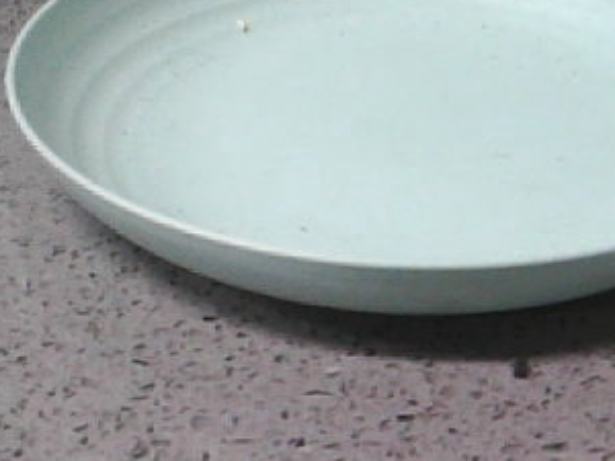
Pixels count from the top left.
lens-to-pale green plate at column 411, row 109 distance:
11in
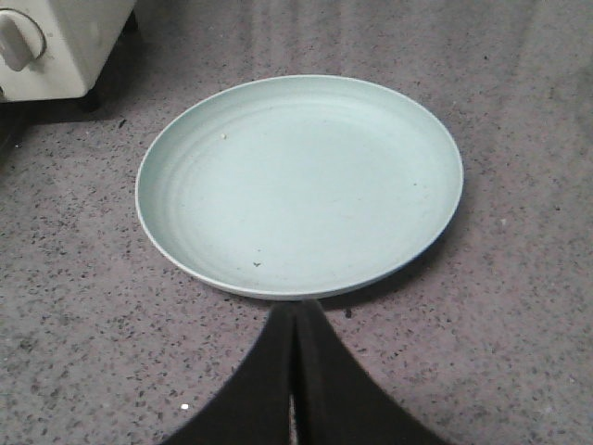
lens-to-pixel column 30, row 177 distance:
13in
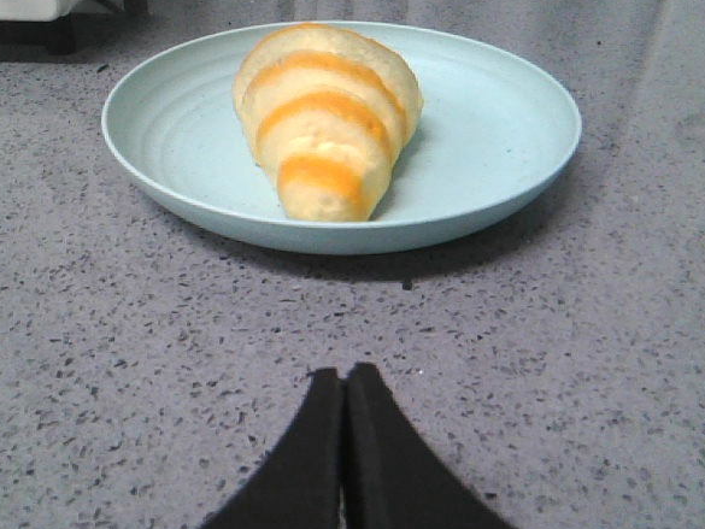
lens-to-bread at column 323, row 117 distance:
9in
